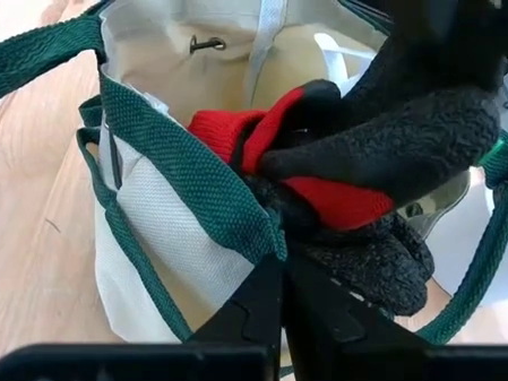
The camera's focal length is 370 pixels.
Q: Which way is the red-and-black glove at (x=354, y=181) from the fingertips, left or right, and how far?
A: right: 2.0 cm
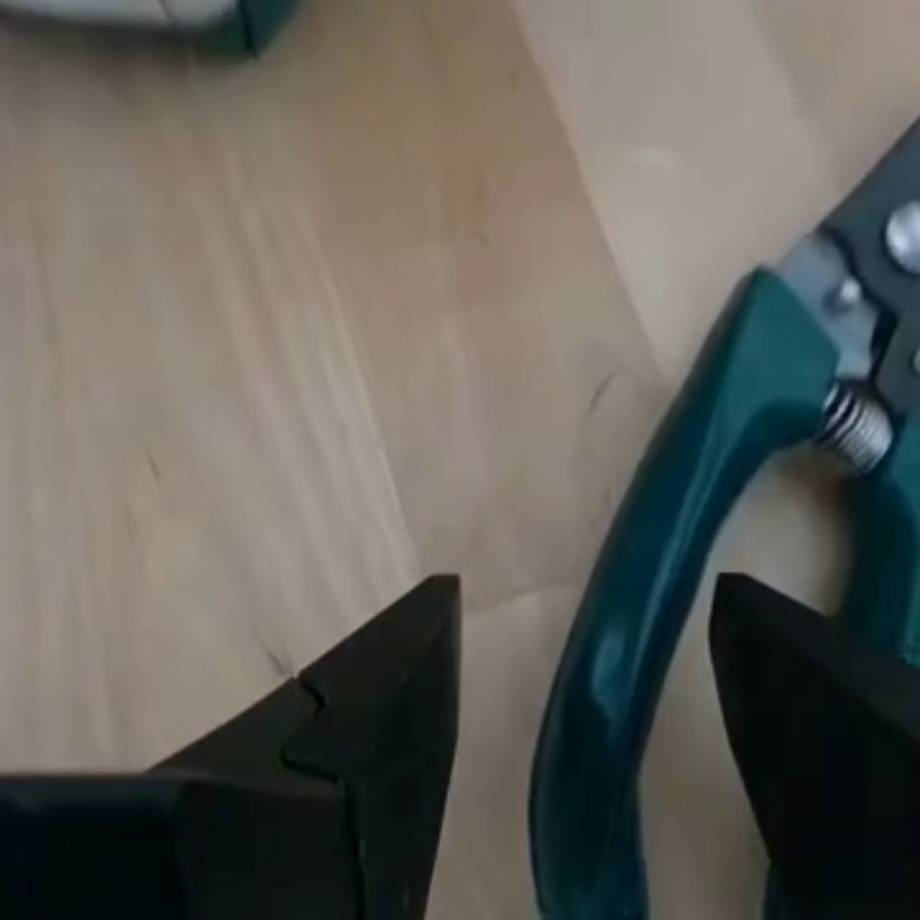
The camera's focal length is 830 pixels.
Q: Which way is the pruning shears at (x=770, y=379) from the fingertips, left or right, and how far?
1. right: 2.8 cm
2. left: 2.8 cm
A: 1
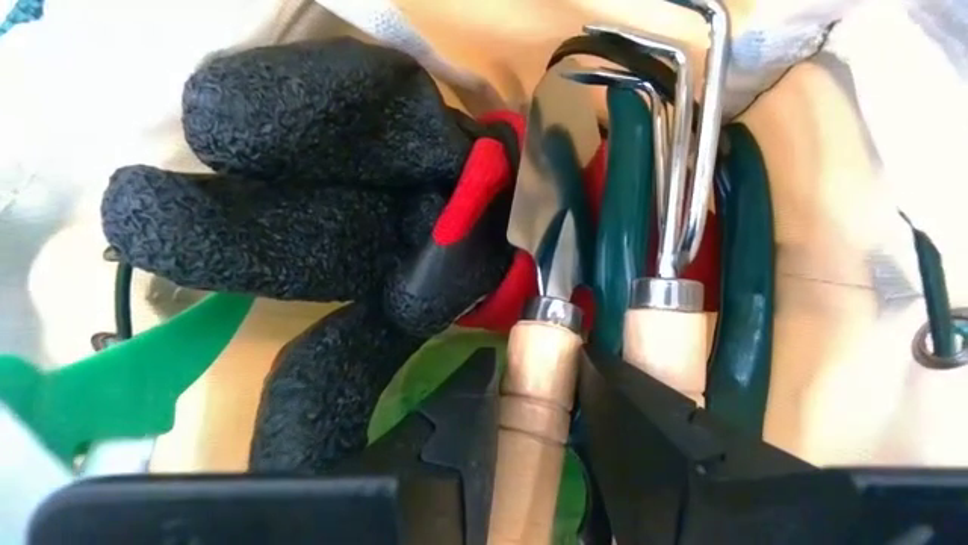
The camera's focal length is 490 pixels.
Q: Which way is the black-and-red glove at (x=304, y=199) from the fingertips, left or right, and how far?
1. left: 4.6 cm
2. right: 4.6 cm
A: 1
